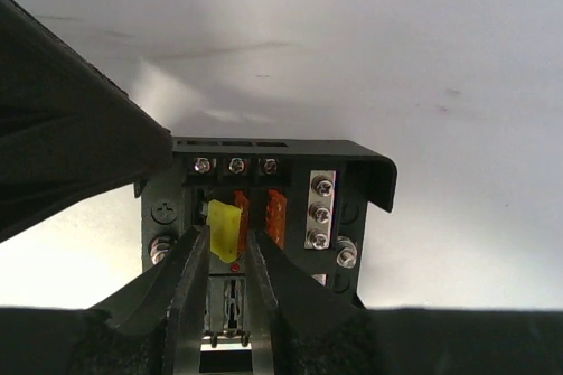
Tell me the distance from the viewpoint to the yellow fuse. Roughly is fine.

6 in.

